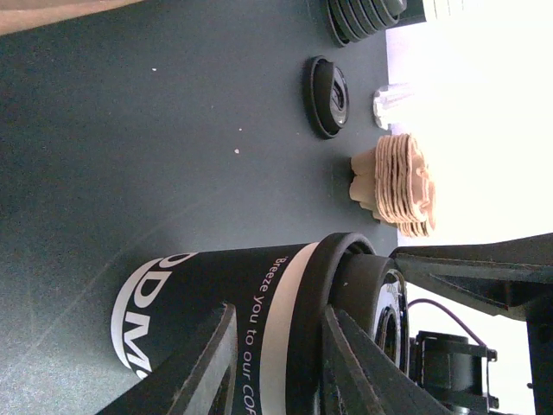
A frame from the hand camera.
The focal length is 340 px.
Q: Determine whether the brown paper bag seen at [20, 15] is positioned to the right of the gripper in the frame.
A) No
B) Yes
A: A) No
Q: in my own camera frame should I move up or down so I'm pointing straight at the brown paper bag
A) up
B) down
A: A) up
Q: How much further along its pointing direction must the tool tip go to reach the level of the brown paper bag?
A) 330 mm
B) 158 mm
C) 76 mm
D) 688 mm
A: C) 76 mm
